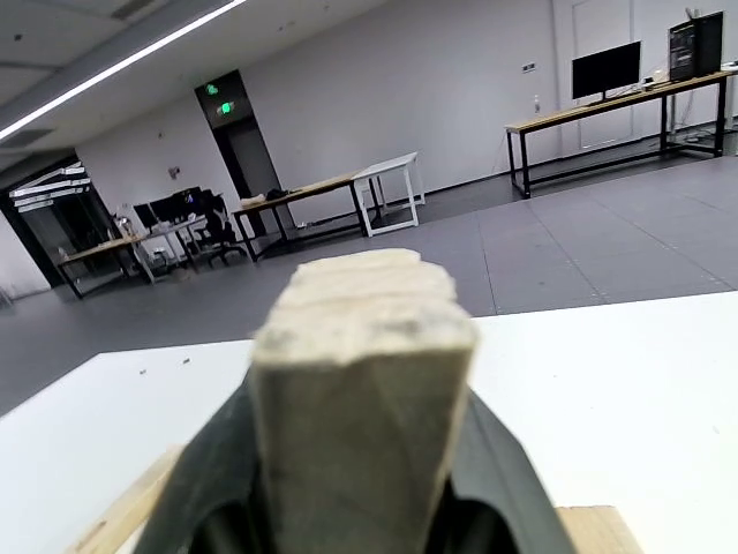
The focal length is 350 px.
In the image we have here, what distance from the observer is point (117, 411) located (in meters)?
0.471

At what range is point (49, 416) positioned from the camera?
0.515 m

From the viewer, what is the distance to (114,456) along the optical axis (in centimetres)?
39.2

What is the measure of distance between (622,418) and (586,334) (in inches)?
3.91

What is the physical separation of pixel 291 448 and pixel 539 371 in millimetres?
313

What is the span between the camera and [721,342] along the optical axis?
284mm

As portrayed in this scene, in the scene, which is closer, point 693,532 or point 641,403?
point 693,532

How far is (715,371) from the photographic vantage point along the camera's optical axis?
264mm

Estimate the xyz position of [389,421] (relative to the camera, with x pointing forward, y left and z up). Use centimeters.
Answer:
(5.4, -0.4, -1.9)

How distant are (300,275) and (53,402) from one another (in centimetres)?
68.7

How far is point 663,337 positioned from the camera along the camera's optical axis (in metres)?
0.307

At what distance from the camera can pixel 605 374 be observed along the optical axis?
293 mm

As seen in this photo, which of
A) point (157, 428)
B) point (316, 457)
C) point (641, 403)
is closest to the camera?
point (316, 457)

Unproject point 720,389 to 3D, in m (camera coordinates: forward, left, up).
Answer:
(0.251, -0.257, -0.064)

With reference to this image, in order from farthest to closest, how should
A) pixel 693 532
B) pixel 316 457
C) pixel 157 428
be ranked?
pixel 157 428 → pixel 693 532 → pixel 316 457

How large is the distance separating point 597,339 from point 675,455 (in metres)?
0.122

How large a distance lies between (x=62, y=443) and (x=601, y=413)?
23.72 inches

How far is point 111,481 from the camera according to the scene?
0.359 metres

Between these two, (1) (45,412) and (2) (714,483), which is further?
(1) (45,412)

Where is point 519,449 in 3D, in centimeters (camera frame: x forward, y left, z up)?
(7.0, -3.1, -2.9)

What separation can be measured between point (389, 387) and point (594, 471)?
0.253m

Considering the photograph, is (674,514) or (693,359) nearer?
(674,514)

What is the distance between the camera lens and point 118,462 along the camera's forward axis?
1.257 feet
